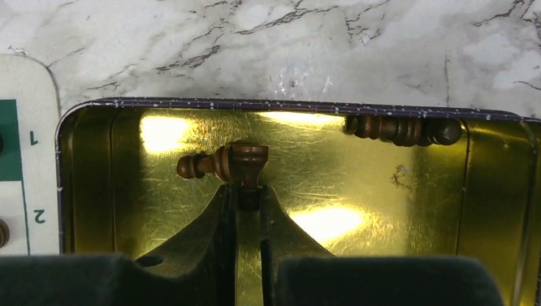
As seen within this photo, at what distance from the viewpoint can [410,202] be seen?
17.7 centimetres

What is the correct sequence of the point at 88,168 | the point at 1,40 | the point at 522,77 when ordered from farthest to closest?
the point at 522,77
the point at 1,40
the point at 88,168

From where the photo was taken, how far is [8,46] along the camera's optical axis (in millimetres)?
153

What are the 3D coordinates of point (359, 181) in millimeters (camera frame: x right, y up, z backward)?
(43, -14, -174)

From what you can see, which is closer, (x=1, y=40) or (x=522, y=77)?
(x=1, y=40)

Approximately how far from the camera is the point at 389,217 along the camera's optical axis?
0.177 metres

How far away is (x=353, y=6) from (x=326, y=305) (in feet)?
0.523

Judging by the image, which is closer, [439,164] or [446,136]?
[446,136]

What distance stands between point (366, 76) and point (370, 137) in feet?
0.105

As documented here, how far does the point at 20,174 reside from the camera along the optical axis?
160 mm

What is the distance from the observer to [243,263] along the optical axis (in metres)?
0.175

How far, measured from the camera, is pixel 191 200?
16.8cm

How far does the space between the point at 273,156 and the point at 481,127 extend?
94 millimetres

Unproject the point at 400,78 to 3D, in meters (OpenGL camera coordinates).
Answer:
(0.063, 0.036, -0.171)

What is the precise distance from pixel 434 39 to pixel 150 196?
15.5 centimetres

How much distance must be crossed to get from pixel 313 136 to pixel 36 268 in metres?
0.144

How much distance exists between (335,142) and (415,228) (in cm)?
6.1

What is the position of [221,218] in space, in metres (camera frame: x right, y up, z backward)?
(-0.014, -0.019, -0.103)

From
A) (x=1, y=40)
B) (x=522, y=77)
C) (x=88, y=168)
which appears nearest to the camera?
(x=88, y=168)

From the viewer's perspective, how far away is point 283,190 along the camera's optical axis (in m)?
0.172

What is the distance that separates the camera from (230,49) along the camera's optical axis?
16.2cm

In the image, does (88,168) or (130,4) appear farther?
(130,4)

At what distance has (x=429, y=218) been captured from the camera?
0.179m
